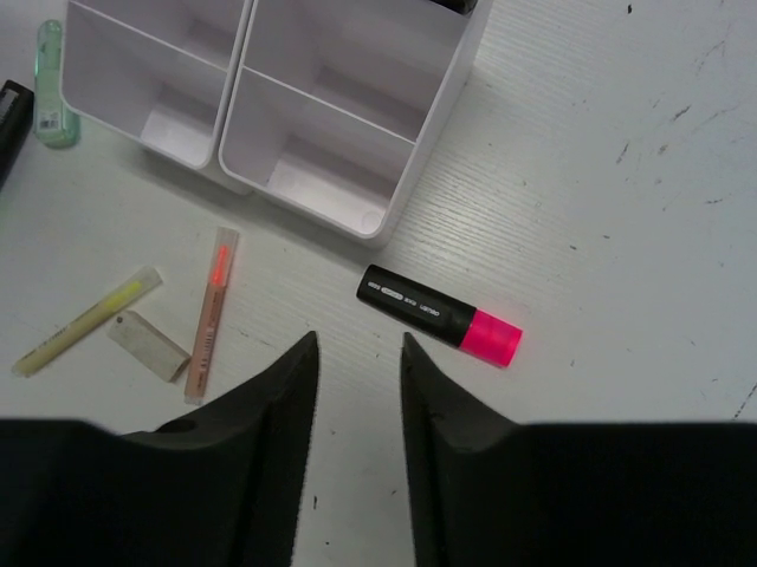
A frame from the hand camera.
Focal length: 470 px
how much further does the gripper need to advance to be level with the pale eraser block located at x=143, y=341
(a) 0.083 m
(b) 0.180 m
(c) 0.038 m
(a) 0.083 m
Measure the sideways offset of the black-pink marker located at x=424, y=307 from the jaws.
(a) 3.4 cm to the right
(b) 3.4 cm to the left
(a) 3.4 cm to the right
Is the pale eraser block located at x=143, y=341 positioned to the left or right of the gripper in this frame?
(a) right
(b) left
(b) left
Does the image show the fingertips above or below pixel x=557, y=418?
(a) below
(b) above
(b) above
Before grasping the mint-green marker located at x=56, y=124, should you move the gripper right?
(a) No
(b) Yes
(a) No
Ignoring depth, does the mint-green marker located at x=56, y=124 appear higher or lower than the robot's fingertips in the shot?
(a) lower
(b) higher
(b) higher
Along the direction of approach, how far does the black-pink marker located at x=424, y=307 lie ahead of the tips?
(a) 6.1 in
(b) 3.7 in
(b) 3.7 in
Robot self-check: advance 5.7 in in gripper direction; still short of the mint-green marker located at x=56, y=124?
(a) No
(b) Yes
(b) Yes
